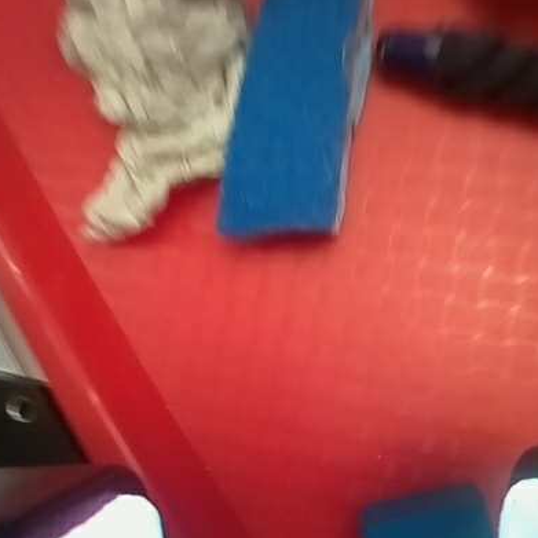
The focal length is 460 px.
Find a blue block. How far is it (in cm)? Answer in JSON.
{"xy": [299, 109], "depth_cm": 10.9}
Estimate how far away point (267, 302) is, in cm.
12.4
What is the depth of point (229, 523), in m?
0.118
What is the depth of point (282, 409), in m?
0.122
